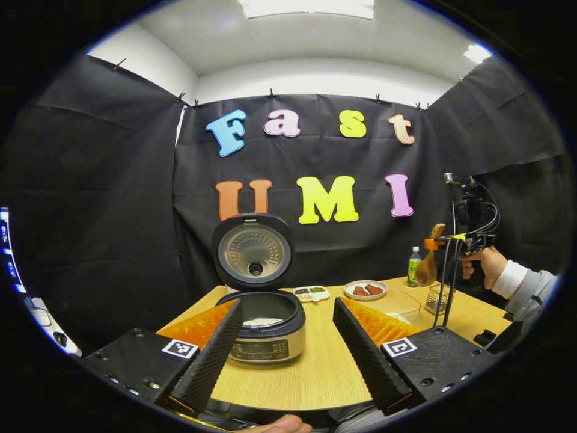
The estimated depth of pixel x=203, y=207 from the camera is 99.0 centimeters.
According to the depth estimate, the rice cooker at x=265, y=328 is 32.6 centimeters from the camera.
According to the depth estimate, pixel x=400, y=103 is 100.9 centimeters from the camera.
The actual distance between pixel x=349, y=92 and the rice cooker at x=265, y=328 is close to 150.9 centimeters.
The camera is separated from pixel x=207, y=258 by 98.0 centimeters.
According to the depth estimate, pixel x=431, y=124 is 86.3 centimeters from the camera.
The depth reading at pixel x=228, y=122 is 105.1 centimeters.
